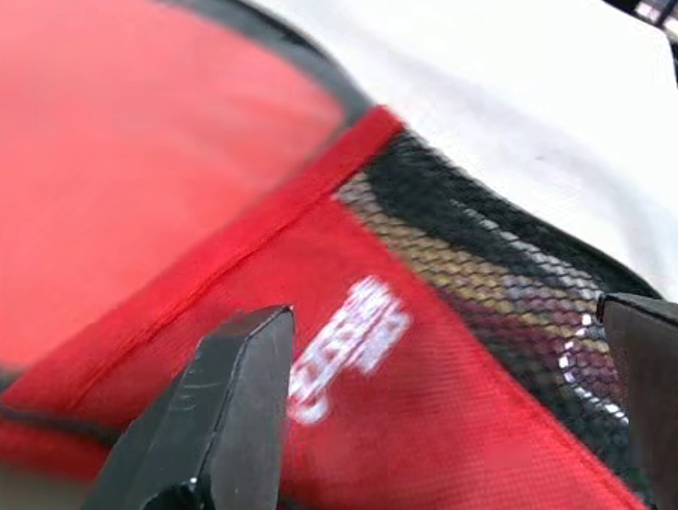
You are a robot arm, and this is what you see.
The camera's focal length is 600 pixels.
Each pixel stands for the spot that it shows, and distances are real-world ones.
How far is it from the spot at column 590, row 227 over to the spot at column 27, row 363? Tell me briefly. Estimated: 22.3 centimetres.
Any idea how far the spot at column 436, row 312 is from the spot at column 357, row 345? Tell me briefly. ~2.4 centimetres
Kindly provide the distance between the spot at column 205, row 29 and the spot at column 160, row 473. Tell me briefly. roughly 17.9 centimetres
